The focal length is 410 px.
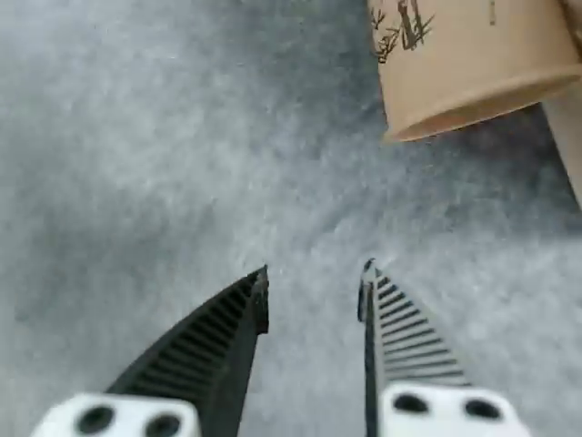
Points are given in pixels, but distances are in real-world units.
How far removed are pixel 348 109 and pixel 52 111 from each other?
164mm

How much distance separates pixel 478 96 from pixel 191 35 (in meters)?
0.141

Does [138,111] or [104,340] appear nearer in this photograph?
[138,111]

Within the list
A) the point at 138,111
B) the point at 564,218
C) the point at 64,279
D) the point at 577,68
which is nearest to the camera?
the point at 577,68

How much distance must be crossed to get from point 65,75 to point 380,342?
219 millimetres

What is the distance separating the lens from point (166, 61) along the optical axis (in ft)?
0.686

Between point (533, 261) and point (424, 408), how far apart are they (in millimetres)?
152

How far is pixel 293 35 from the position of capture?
0.636ft

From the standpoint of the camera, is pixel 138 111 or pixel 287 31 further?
pixel 138 111

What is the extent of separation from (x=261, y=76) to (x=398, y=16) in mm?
76

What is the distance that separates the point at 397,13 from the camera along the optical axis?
0.478 ft

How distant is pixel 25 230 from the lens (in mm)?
250

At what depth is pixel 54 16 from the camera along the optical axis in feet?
0.710

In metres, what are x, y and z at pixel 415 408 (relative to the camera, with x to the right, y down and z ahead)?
(0.023, 0.035, 0.075)

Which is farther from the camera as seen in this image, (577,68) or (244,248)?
(244,248)

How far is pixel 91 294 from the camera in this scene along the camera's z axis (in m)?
0.250

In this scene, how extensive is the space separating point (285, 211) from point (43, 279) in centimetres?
16.1

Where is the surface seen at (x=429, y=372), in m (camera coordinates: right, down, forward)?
(0.028, 0.031, 0.084)

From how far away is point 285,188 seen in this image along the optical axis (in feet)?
0.692

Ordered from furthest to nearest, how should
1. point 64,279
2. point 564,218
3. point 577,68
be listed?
point 64,279
point 564,218
point 577,68

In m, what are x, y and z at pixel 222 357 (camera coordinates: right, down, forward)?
(-0.016, 0.032, 0.094)

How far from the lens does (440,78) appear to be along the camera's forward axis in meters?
0.135

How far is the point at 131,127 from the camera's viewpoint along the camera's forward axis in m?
0.221
